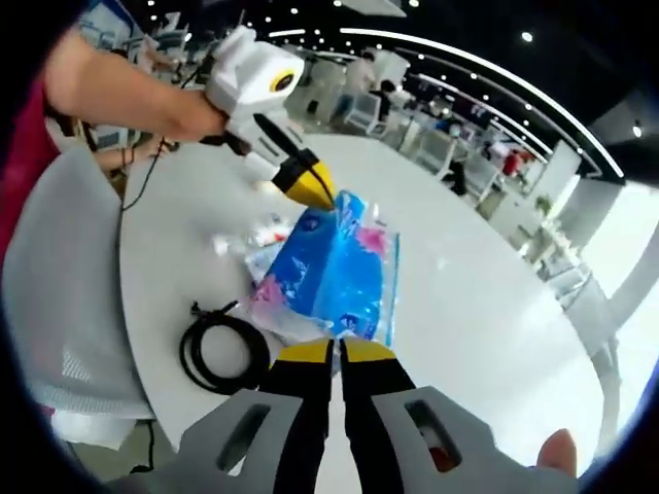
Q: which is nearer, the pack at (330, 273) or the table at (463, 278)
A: the pack
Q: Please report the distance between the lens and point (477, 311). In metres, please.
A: approximately 0.394 m
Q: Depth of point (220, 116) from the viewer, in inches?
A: approximately 6.2 in
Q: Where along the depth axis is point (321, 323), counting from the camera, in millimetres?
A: approximately 142 mm
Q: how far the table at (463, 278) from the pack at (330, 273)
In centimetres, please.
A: approximately 44.6 cm
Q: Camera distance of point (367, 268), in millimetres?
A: approximately 173 mm
